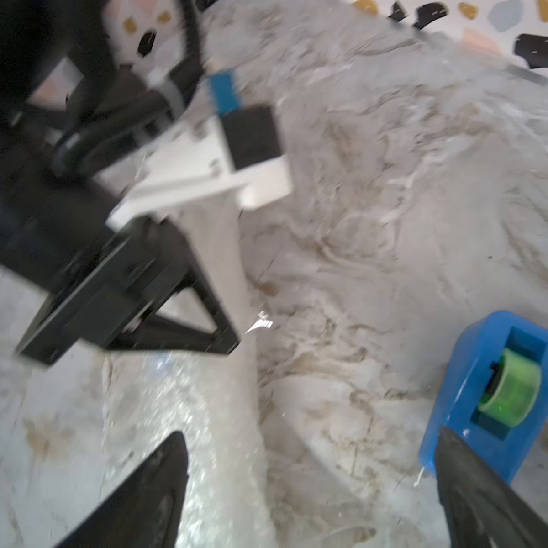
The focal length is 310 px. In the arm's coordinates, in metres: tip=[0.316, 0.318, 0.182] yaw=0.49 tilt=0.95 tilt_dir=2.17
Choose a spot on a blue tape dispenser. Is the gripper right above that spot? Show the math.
Blue tape dispenser: at (496, 379)
Going straight down, the gripper lands at: (343, 445)
Gap right in the picture ≈ 0.104 m
Gap up in the picture ≈ 0.036 m
Picture right, in the arm's axes = (cos(yaw), sin(yaw)) = (cos(0.49), sin(0.49)) = (0.882, 0.471)
Picture up, in the arm's axes = (-sin(yaw), cos(yaw)) = (-0.471, 0.882)
Move = gap right × picture right + gap up × picture up = 0.104 × (0.882, 0.471) + 0.036 × (-0.471, 0.882) = (0.075, 0.081) m
Target = tip + move = (0.316, 0.318) + (0.075, 0.081) = (0.391, 0.399) m
Length of the move = √(0.075² + 0.081²) = 0.110 m
Lined up (within 0.02 m)? 0.110 ≥ 0.02, so no
